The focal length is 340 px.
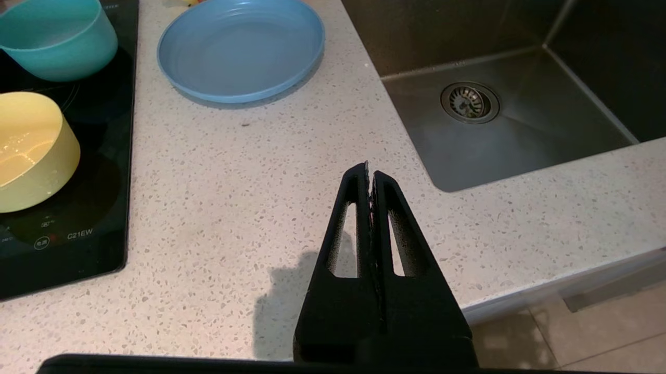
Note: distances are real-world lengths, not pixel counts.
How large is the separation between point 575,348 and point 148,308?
1.244m

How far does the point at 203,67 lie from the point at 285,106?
123 mm

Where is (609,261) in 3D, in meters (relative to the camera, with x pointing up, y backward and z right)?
(-0.060, -0.290, 0.233)

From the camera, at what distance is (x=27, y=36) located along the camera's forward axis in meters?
0.412

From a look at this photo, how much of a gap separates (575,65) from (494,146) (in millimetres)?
281

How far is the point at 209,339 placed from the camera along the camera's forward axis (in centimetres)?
26.2

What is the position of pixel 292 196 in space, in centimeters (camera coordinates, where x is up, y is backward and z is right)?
(-0.4, -32.5, -4.1)

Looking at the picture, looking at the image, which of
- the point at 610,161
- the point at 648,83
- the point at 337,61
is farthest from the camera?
the point at 648,83

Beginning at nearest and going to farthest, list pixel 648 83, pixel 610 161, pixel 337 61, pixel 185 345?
pixel 185 345
pixel 610 161
pixel 337 61
pixel 648 83

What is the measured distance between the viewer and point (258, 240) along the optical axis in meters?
0.303

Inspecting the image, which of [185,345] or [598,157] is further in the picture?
[598,157]

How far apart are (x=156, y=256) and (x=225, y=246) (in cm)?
6.1

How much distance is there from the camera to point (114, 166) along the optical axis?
0.343 meters

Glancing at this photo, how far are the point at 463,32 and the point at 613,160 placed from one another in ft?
1.454

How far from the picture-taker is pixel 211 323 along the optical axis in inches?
10.55

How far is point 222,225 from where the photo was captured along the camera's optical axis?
1.020ft

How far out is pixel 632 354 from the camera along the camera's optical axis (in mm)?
1041

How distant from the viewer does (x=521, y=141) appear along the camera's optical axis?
2.120 feet

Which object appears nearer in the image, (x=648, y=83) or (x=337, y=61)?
(x=337, y=61)

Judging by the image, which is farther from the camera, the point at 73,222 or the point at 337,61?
the point at 337,61

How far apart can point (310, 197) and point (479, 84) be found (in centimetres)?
56.0

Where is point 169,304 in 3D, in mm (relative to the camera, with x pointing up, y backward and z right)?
(-92, -276, -135)

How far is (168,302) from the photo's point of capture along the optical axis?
27.7 centimetres
